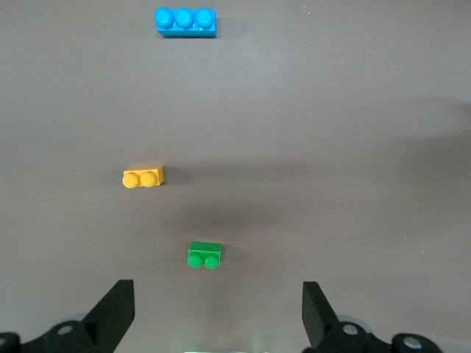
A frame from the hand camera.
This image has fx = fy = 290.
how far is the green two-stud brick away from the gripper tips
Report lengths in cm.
Close to 40.3 cm.
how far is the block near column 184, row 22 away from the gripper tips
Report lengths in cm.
Close to 42.6 cm.
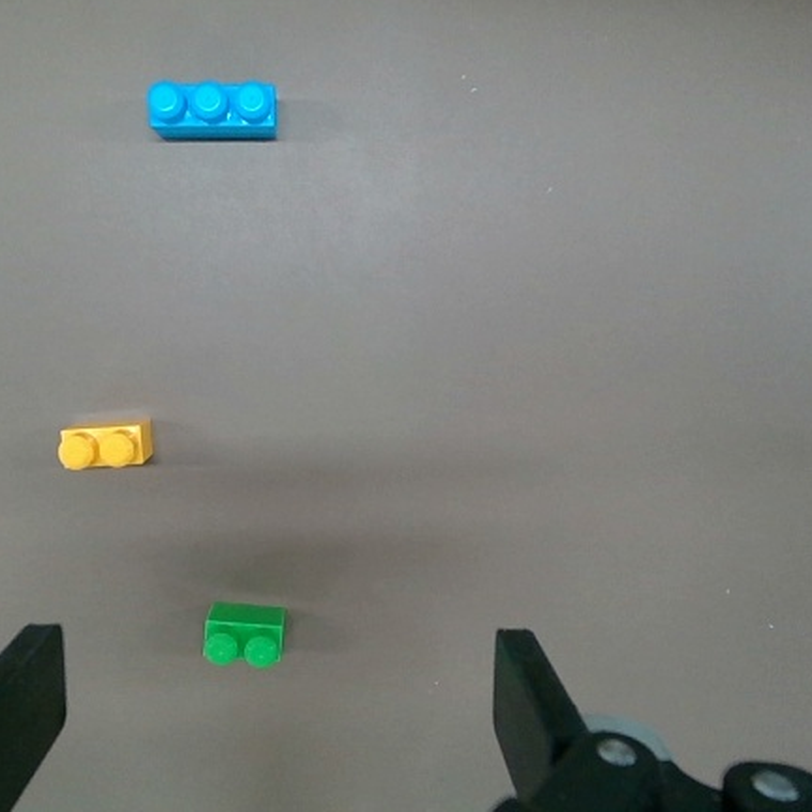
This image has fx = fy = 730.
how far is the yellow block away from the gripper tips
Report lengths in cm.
Close to 42.1 cm.
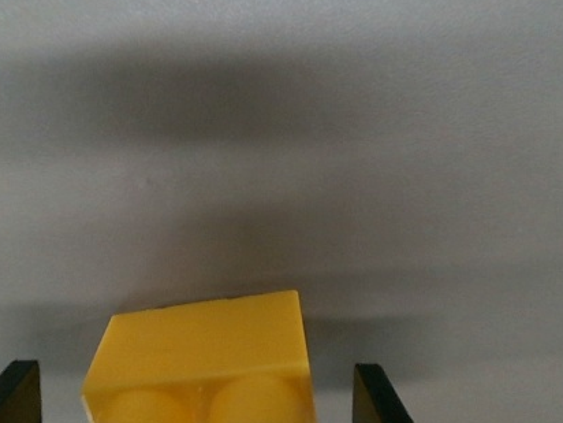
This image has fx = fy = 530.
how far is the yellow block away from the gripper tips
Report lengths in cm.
Close to 2.6 cm.
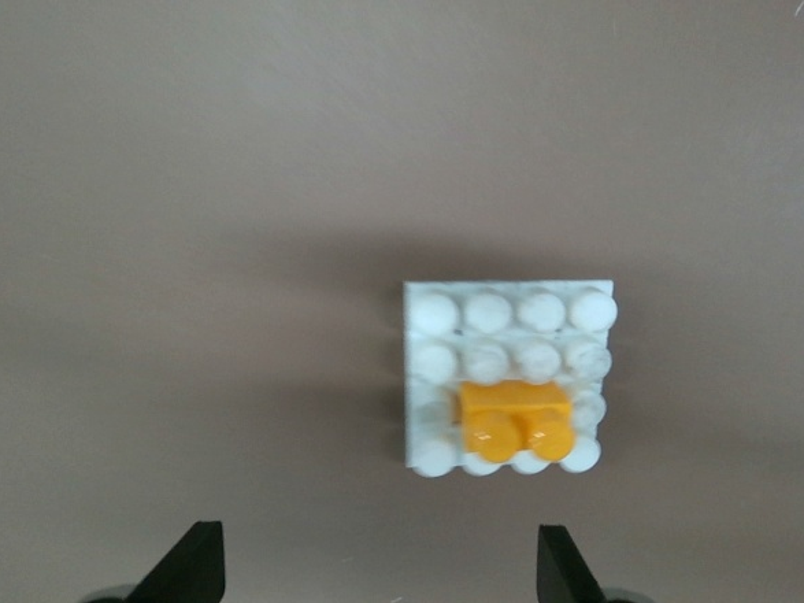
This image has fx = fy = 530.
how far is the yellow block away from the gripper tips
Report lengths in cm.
Close to 15.6 cm.
